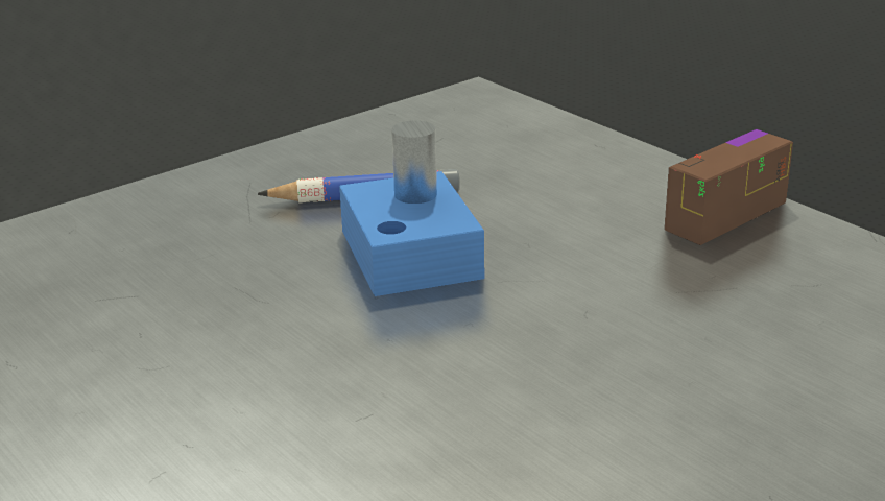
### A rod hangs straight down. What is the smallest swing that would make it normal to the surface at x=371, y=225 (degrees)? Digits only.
1

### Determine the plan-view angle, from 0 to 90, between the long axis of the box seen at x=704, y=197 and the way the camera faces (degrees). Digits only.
50

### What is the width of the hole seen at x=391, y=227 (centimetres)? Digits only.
1.5

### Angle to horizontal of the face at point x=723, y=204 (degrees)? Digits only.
90

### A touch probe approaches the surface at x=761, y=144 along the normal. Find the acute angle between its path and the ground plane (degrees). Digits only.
90

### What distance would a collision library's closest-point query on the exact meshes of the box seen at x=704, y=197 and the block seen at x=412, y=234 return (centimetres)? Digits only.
10.9

